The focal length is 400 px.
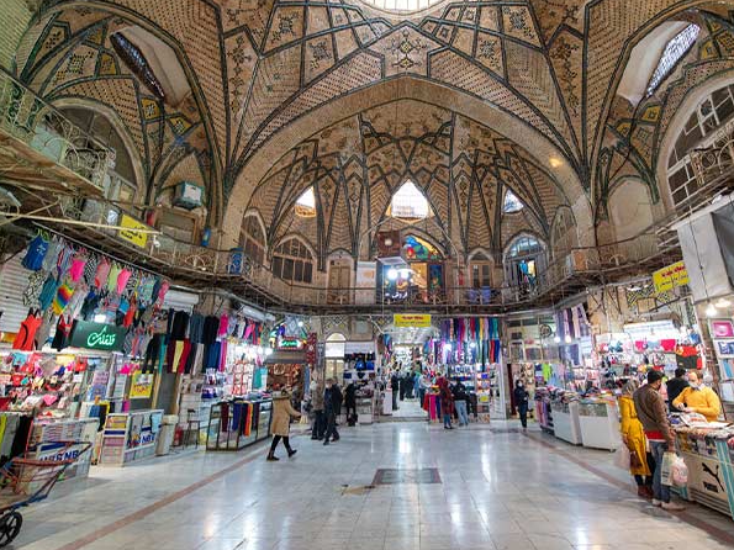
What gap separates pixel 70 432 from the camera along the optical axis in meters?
8.40

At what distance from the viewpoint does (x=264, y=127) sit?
1508 cm

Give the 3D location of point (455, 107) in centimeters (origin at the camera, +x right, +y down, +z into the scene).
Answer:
(374, -690, 1594)

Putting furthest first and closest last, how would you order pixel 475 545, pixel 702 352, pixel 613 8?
pixel 613 8, pixel 702 352, pixel 475 545

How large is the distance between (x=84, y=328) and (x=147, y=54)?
828 centimetres

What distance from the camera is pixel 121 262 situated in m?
11.3

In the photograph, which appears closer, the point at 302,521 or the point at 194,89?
the point at 302,521

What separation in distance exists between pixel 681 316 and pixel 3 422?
47.9 feet

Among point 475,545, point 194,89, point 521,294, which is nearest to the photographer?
point 475,545

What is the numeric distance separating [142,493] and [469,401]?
1201cm

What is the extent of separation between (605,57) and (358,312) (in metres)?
14.1

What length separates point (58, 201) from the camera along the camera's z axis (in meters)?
7.64

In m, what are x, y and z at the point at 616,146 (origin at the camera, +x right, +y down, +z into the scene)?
(8.49, -4.38, 12.56)

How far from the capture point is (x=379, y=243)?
1855 centimetres

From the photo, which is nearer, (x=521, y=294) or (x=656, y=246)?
(x=656, y=246)

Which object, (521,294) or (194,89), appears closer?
(194,89)

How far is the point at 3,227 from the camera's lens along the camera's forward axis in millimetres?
8325

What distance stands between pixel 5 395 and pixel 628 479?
11.5 meters

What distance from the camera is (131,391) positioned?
11.8m

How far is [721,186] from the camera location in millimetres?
6461

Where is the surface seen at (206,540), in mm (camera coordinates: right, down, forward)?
(-1717, 2915, 4782)

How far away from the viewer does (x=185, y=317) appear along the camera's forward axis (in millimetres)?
12973

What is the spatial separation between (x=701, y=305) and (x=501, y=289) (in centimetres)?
1056
